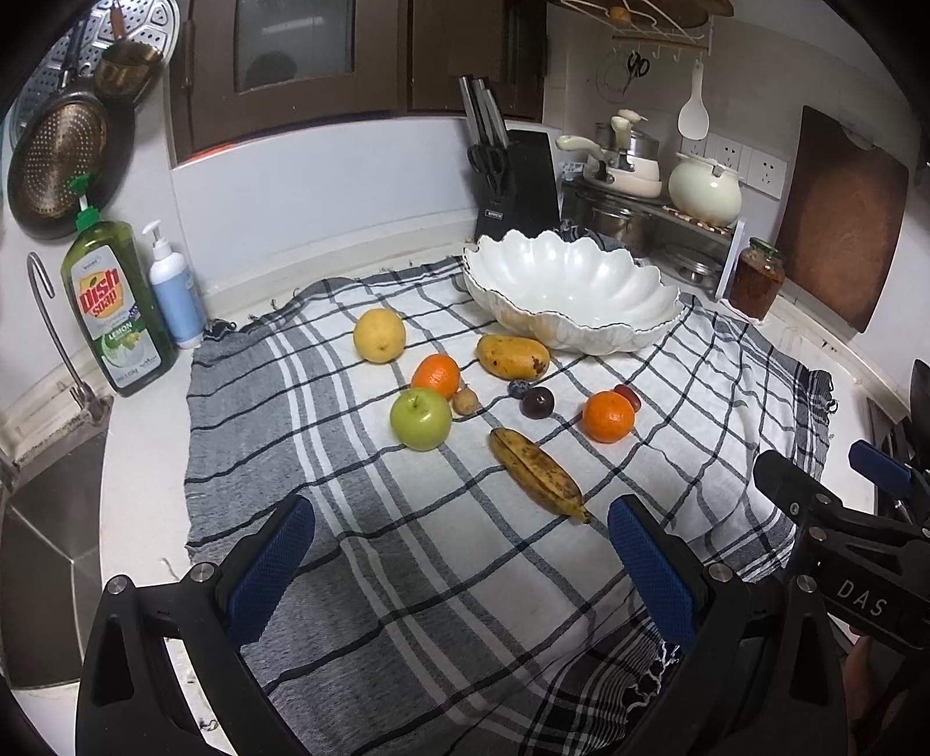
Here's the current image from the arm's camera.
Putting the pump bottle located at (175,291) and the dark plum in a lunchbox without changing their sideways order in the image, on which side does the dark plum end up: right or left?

right

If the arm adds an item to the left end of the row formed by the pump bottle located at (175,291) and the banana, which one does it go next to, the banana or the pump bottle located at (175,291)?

the pump bottle

